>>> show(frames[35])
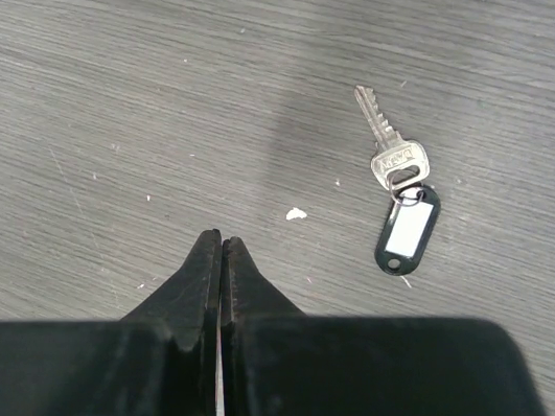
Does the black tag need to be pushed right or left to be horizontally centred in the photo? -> Left.
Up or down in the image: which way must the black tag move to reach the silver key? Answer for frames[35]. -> Up.
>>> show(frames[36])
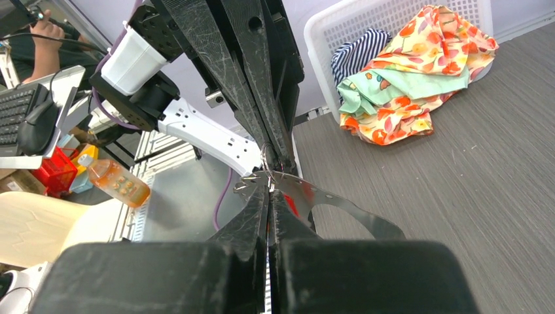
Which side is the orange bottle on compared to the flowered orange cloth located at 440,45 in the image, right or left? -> Left.
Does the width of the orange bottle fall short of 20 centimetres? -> Yes.
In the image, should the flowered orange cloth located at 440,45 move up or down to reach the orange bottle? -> Down.
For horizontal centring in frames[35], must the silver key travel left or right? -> Left.
